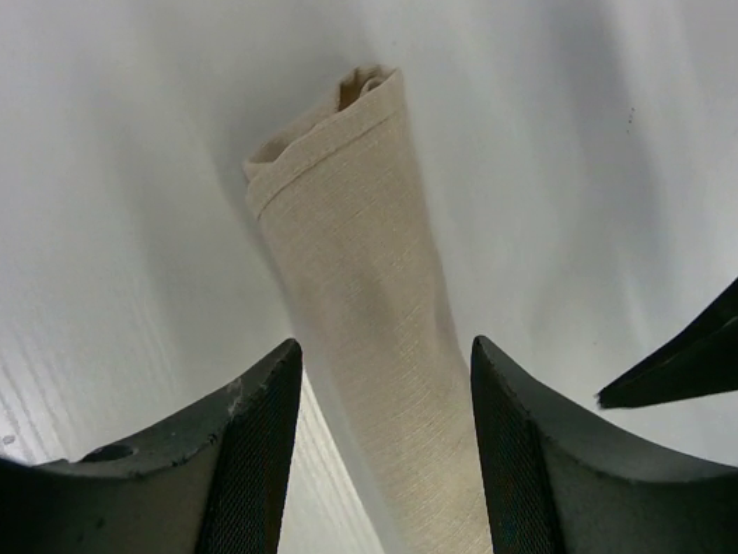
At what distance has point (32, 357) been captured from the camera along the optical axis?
0.578ft

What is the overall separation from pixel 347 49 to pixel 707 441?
293mm

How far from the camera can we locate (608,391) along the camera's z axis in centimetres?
19.7

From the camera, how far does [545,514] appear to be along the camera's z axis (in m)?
0.078

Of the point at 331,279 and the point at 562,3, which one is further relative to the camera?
the point at 562,3

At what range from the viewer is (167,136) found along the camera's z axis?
0.189 m

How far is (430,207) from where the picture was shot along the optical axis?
0.231 metres

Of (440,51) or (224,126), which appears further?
(440,51)

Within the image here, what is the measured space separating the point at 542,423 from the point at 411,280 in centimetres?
10.2

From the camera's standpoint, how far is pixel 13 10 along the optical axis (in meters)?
0.171

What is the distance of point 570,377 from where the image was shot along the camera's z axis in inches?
10.47

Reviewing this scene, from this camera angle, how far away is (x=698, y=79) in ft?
0.971

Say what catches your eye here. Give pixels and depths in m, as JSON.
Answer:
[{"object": "napkin", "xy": [352, 260], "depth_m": 0.184}]

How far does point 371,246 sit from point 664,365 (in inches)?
4.22

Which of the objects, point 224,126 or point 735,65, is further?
point 735,65

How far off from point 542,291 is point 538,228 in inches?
1.17

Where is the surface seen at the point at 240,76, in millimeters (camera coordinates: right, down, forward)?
(-46, -72, 198)

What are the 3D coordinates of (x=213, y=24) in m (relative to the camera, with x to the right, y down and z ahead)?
(-0.055, -0.089, 0.194)
